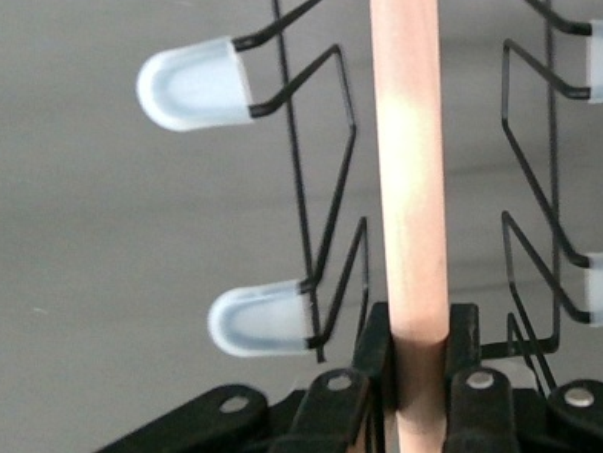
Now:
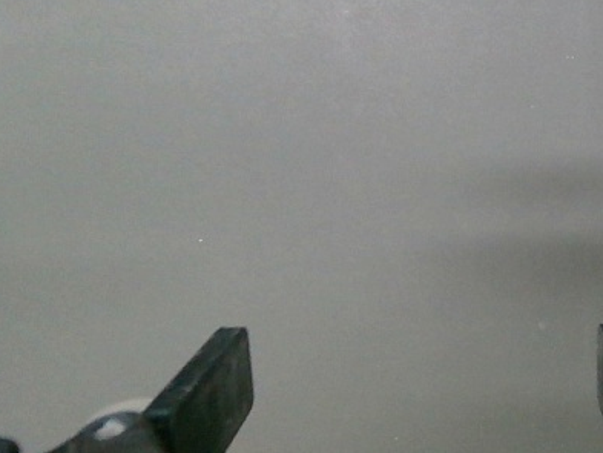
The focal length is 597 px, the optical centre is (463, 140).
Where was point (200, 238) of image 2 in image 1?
[46, 315]
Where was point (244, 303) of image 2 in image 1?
[122, 383]
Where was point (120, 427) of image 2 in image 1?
on the gripper
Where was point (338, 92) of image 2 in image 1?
hidden
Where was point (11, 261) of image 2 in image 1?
out of view
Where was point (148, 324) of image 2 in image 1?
out of view
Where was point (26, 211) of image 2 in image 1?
out of view
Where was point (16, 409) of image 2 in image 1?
out of view
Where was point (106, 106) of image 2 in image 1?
out of view
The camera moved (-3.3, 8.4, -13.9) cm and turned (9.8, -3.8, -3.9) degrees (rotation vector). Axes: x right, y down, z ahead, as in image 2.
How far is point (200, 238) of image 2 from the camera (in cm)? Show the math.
In image 1: (46, 315)
Lens distortion: small
Corrected for the turn = (46, 315) rotated by (-9.8, 3.8, 3.9) degrees = (65, 393)
Shift in y = 393 - 238 = 155 px
Pixels from centre = 393 - 140 = 253 px
Depth = (focal length · move down - pixels from centre · move ahead) / shift = (597 · 8.4 - 253 · (-13.9)) / 155 = (5014.8 - (-3516.7)) / 155 = 8531.5 / 155 = 55.0 cm
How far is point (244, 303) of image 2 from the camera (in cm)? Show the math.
In image 1: (122, 383)
Lens distortion: small
Corrected for the turn = (122, 383) rotated by (-9.8, 3.8, 3.9) degrees = (127, 475)
Shift in y = 475 - 303 = 172 px
Pixels from centre = 475 - 140 = 335 px
Depth = (focal length · move down - pixels from centre · move ahead) / shift = (597 · 8.4 - 335 · (-13.9)) / 172 = (5014.8 - (-4656.5)) / 172 = 9671.3 / 172 = 56.2 cm
